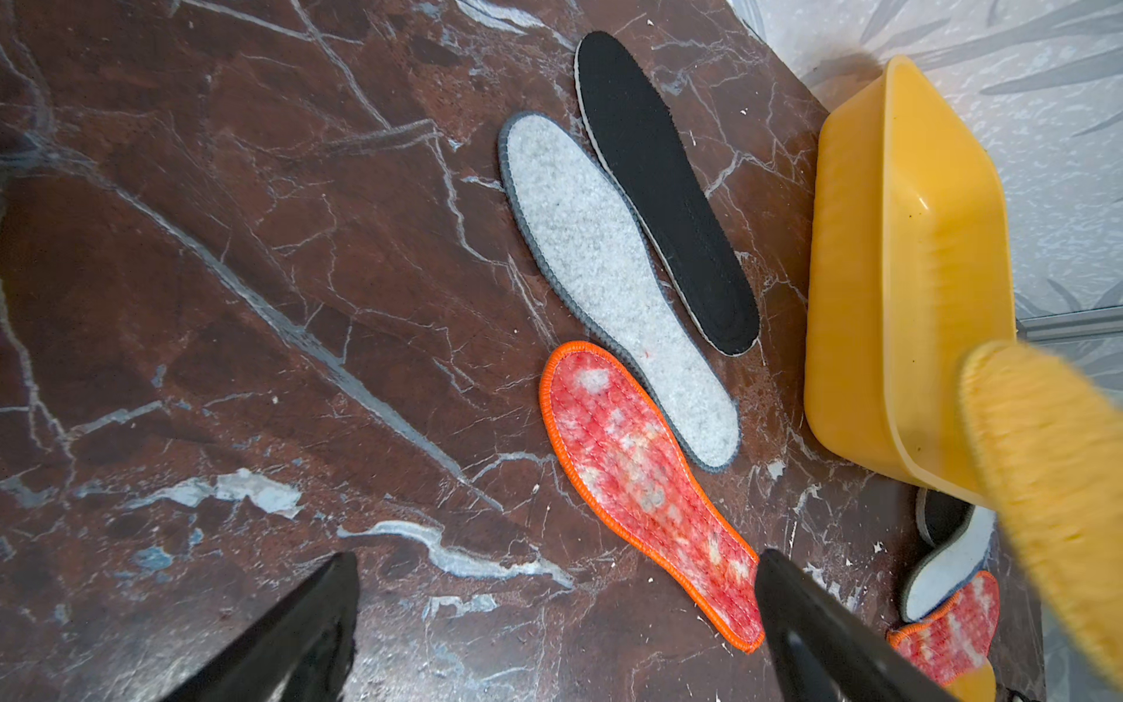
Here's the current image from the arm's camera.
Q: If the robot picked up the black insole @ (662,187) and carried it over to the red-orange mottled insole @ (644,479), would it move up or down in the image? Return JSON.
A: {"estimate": "down"}
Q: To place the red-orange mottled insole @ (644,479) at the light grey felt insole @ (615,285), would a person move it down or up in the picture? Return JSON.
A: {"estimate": "up"}
